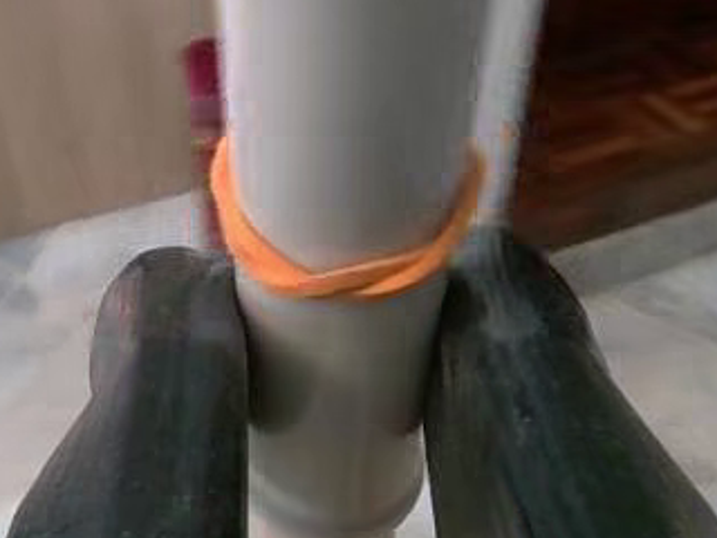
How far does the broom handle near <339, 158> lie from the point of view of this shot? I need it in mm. 68 millimetres.
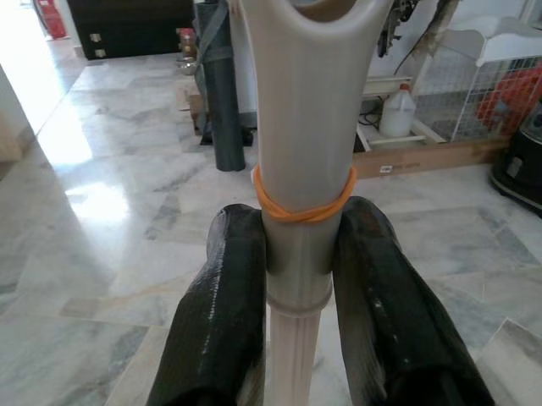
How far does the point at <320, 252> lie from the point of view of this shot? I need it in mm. 89 millimetres.
